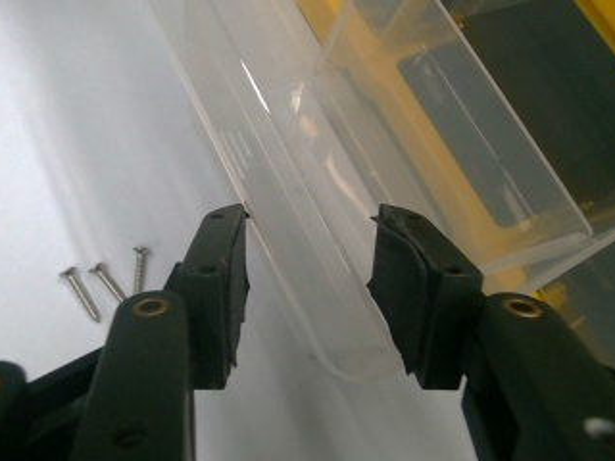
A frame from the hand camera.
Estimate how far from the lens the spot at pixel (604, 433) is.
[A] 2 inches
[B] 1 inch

A

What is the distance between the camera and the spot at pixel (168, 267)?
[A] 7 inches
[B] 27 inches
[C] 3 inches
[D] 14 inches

A

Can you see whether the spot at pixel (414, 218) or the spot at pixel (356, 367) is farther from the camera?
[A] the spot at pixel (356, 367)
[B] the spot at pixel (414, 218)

A

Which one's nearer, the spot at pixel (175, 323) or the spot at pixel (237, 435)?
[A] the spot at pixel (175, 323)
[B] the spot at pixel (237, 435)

A

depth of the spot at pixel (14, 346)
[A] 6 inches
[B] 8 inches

A

